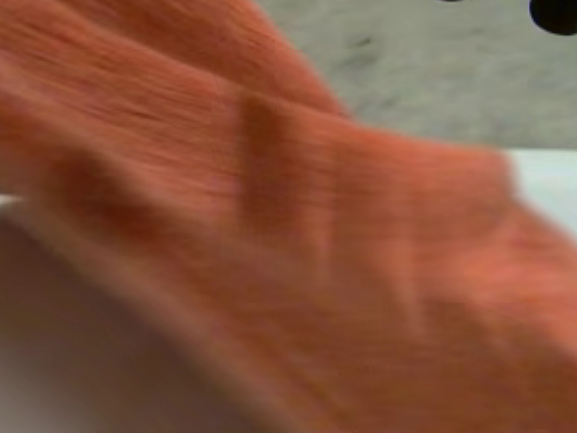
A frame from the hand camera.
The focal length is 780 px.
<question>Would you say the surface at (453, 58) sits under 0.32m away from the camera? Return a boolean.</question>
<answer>False</answer>
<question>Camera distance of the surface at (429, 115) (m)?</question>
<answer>The range from the camera to the surface at (429, 115) is 0.592m.</answer>
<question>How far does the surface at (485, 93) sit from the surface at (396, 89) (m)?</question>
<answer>Measured in 3D, the distance from the surface at (396, 89) to the surface at (485, 93) is 0.063m.</answer>
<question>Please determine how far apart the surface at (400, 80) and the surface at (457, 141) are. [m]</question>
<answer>The actual distance between the surface at (400, 80) and the surface at (457, 141) is close to 0.062m.</answer>
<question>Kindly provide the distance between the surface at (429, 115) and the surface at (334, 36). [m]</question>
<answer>The 3D distance between the surface at (429, 115) and the surface at (334, 36) comes to 0.091m.</answer>
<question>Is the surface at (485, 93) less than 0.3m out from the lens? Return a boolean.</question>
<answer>False</answer>
